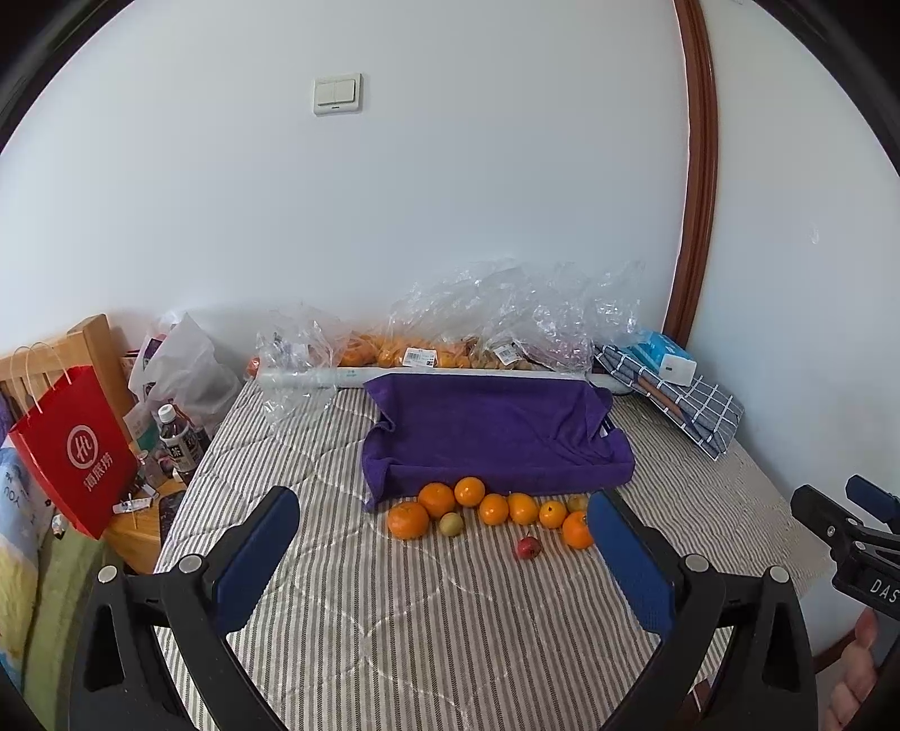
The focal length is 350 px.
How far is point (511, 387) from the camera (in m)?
0.55
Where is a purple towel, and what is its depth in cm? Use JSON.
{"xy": [526, 435], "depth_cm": 47.8}
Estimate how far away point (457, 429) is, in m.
0.48
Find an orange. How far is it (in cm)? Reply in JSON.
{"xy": [436, 496], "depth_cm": 35.3}
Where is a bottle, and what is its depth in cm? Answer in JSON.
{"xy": [179, 437], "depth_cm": 42.9}
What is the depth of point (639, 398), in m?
0.59
